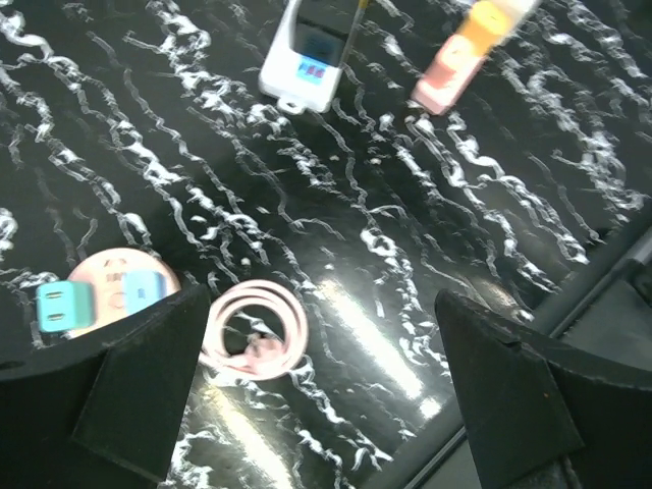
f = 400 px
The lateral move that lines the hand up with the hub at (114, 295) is 20.0 cm to the left.
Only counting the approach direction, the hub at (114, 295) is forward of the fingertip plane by 12.4 cm.
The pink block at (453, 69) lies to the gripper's right.
